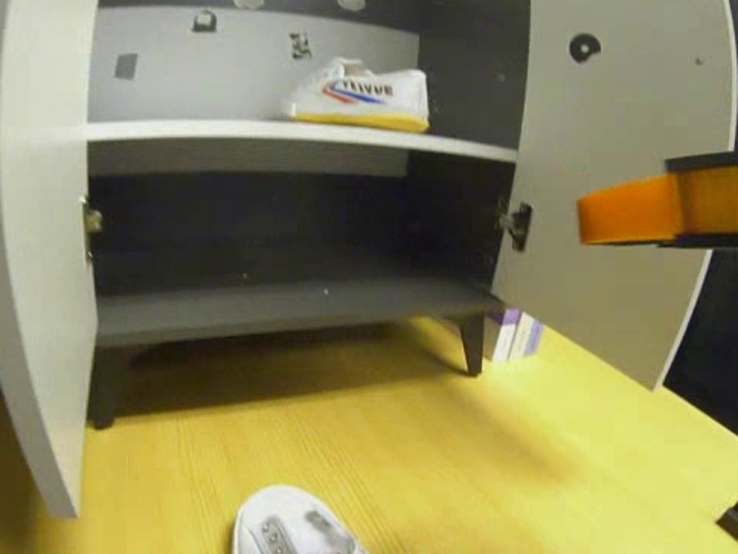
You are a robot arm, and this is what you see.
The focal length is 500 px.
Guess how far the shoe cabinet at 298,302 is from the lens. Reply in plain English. The camera is separated from the shoe cabinet at 298,302 by 48.1 centimetres.
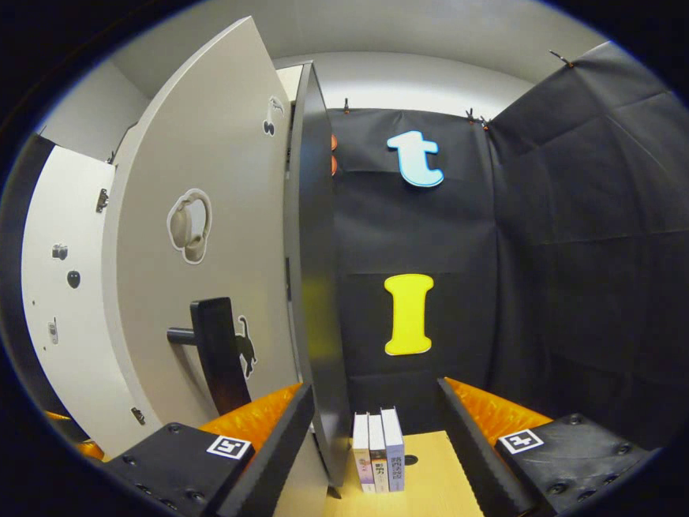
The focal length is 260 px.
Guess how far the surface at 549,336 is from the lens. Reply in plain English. The camera is separated from the surface at 549,336 by 51.6 centimetres.
